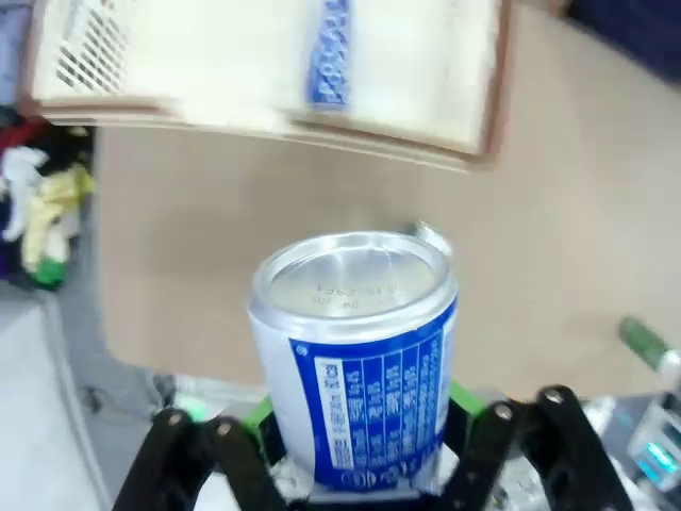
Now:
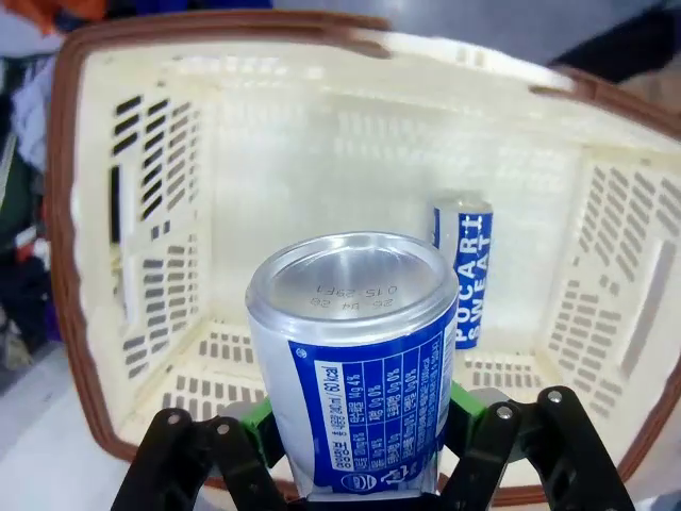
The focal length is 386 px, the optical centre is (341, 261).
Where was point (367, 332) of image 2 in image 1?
moved
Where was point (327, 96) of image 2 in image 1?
out of view
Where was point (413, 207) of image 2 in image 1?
[296, 14]
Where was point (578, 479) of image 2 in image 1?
on the gripper
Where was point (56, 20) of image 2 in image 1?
out of view
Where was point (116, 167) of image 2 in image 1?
out of view
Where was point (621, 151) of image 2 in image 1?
out of view
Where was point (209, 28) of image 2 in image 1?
out of view
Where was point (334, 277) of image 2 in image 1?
moved
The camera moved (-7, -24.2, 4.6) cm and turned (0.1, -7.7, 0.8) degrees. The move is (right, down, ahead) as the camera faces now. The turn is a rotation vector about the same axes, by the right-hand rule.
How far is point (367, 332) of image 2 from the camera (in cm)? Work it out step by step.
In image 1: it moved, so can't triangulate
Depth ≈ 7.9 cm
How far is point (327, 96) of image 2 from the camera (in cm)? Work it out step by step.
In image 1: out of view, so can't triangulate
Depth ≈ 32.0 cm
